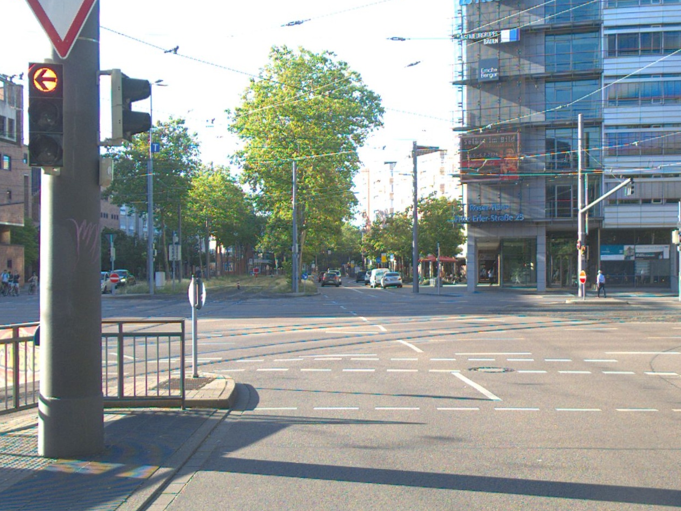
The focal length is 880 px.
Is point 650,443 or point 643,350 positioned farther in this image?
point 643,350

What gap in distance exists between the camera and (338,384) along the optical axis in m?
12.3

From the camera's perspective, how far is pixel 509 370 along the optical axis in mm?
14035

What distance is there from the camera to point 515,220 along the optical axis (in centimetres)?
6214

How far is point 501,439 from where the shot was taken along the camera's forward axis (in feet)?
26.7

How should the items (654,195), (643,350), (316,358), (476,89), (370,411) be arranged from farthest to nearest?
(476,89), (654,195), (643,350), (316,358), (370,411)

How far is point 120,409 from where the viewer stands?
32.7 ft

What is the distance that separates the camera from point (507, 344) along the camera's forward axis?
18.4 m

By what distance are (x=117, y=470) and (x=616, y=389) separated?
7.26 meters

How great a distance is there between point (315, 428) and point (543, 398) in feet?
11.4

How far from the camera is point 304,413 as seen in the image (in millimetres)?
9686

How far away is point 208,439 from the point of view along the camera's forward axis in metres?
8.27

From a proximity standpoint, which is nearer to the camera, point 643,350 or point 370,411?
point 370,411

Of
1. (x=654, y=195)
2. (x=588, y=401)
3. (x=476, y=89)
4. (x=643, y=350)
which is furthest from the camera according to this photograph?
(x=476, y=89)

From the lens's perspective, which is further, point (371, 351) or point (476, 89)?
point (476, 89)

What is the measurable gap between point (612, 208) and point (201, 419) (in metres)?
54.5

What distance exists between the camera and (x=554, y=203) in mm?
62195

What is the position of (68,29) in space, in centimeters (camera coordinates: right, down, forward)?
(-225, -178, 741)

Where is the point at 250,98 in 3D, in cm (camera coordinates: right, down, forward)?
(-724, -1208, 7151)

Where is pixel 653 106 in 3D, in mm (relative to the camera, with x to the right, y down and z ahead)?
(21422, -9731, 59130)

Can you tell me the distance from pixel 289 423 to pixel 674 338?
1320cm

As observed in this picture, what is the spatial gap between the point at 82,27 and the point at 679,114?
57766 mm

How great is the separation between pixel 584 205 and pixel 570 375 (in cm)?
4670
